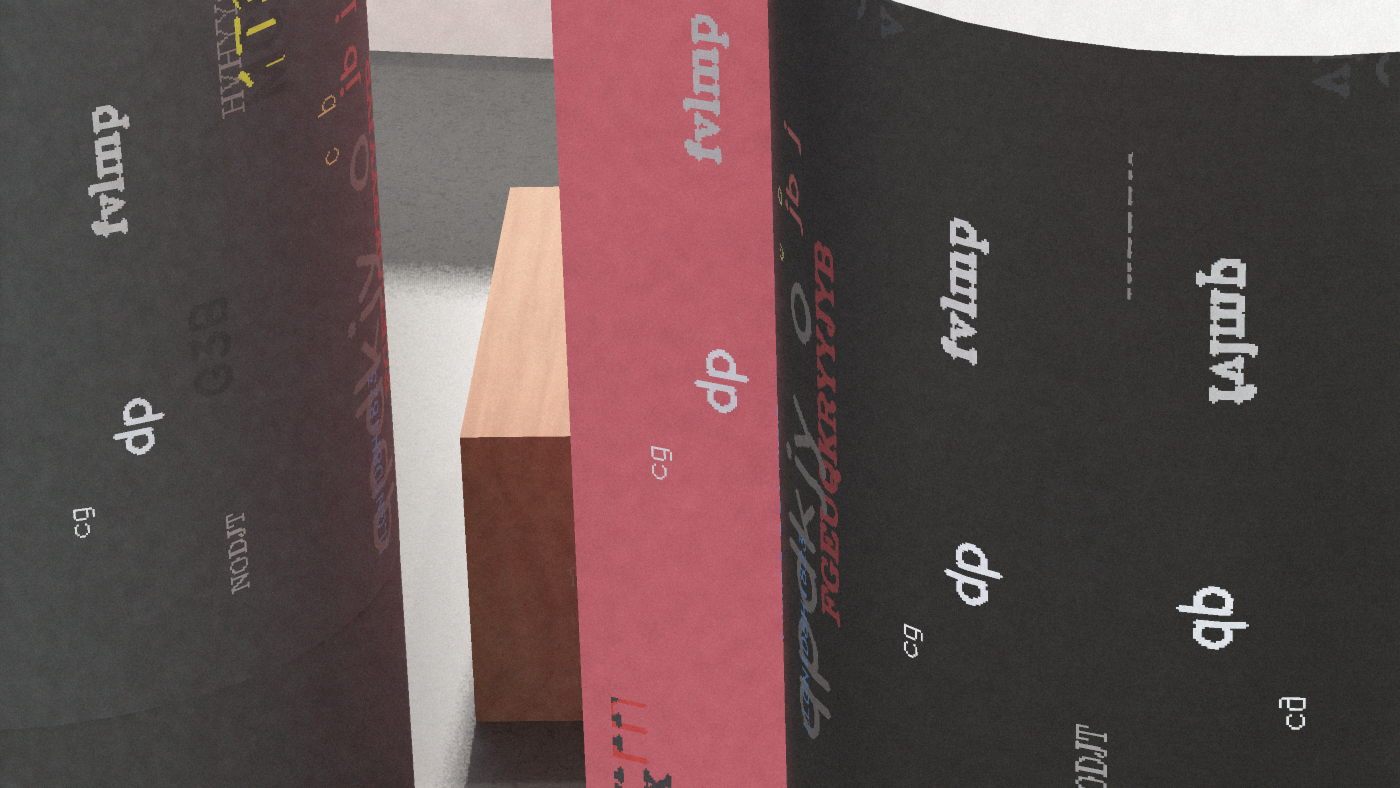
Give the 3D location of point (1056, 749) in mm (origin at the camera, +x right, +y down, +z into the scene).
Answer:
(31, 31, 390)

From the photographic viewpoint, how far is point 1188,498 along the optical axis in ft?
1.234

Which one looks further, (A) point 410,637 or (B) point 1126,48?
(A) point 410,637

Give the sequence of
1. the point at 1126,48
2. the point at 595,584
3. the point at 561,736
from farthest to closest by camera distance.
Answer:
the point at 561,736 > the point at 595,584 > the point at 1126,48

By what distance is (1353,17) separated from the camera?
1.174 feet

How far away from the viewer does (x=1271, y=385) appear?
371 mm

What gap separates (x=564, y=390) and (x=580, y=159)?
92 millimetres

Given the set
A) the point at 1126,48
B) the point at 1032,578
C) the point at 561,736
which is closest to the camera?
the point at 1126,48

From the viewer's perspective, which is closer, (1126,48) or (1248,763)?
(1126,48)

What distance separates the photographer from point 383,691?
540 millimetres

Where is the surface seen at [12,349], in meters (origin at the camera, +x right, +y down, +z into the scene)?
(-0.074, -0.005, 0.488)

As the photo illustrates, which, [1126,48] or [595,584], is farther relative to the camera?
[595,584]

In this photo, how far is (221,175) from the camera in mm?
492

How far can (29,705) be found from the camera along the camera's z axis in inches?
19.89

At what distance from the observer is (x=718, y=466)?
503 mm

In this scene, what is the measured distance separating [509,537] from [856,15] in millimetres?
209

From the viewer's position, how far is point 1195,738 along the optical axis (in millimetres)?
385

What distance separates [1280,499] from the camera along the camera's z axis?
375 mm

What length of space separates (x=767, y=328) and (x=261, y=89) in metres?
0.061

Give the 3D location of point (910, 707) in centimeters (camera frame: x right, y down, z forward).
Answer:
(1.9, 2.8, 40.0)

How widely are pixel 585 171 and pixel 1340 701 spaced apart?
141 millimetres
